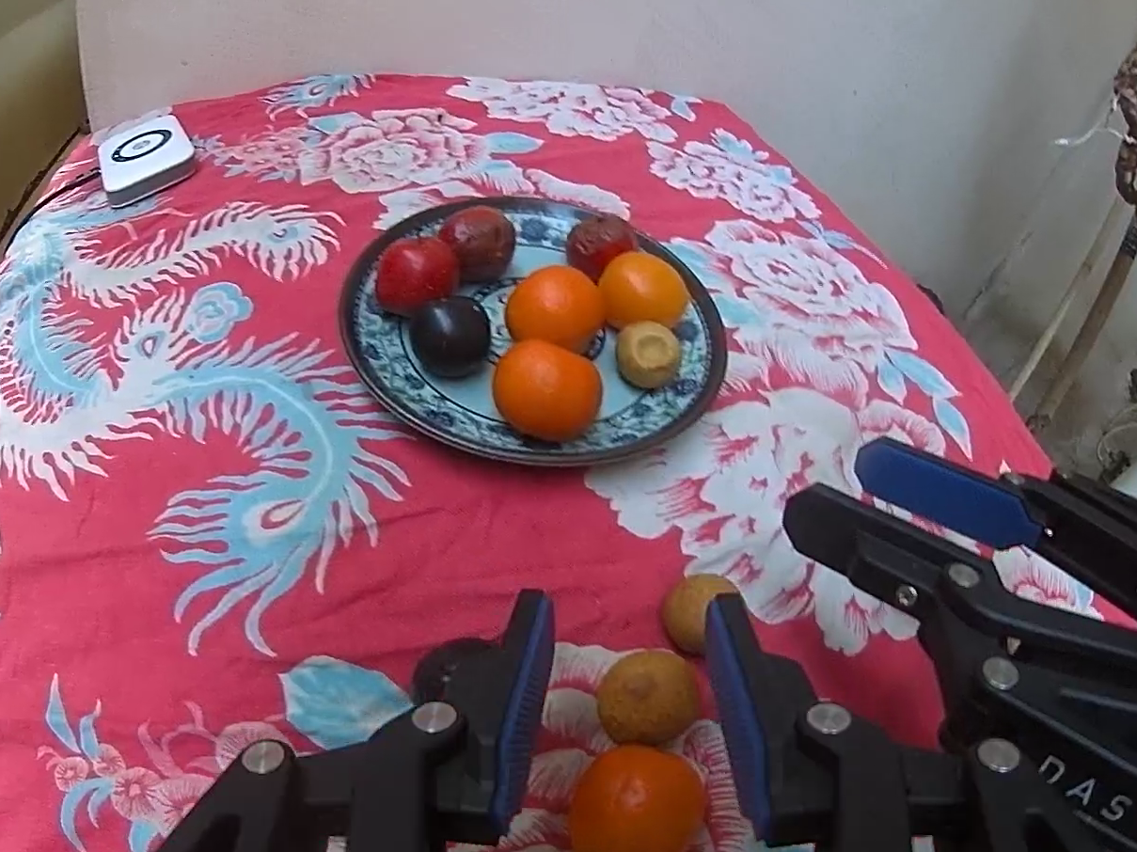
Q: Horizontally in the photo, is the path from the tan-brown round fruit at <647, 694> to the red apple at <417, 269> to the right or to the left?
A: left
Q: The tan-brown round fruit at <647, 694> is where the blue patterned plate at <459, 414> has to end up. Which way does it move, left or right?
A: right
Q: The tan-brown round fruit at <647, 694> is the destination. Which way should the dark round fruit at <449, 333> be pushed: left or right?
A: right
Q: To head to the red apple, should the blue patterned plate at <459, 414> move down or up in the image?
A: up
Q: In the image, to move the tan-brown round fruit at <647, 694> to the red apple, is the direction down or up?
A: up
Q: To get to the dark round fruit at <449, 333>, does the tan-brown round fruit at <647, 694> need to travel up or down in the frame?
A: up
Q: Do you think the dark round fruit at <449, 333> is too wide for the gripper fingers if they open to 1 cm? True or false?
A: true
